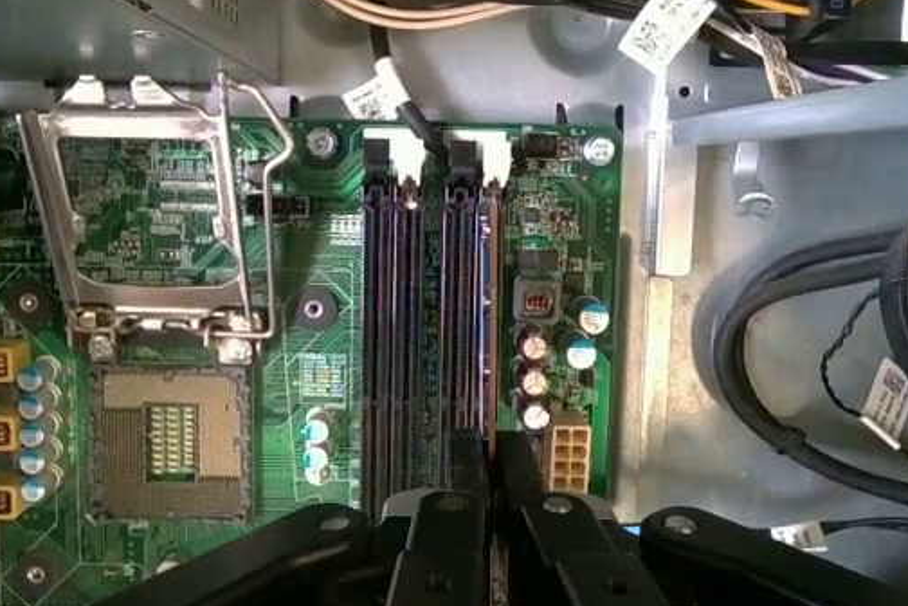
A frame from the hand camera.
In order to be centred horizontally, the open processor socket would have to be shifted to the right.
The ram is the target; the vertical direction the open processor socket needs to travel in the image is up.
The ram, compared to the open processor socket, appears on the right side in the image.
